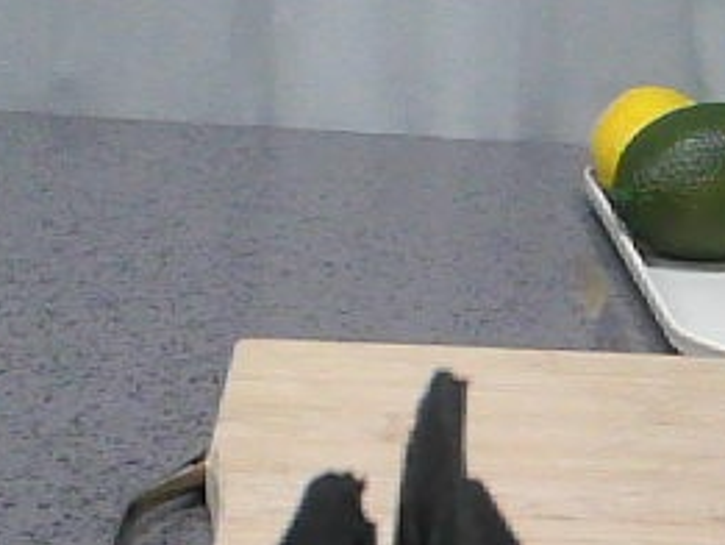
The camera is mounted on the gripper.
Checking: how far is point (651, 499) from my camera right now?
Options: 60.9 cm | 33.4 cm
33.4 cm
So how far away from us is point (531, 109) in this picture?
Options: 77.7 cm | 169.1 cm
77.7 cm
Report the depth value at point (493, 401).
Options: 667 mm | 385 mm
385 mm
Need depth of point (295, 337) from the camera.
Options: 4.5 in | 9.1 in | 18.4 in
18.4 in
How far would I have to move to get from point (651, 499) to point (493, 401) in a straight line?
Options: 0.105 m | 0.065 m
0.065 m
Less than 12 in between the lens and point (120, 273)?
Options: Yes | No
No
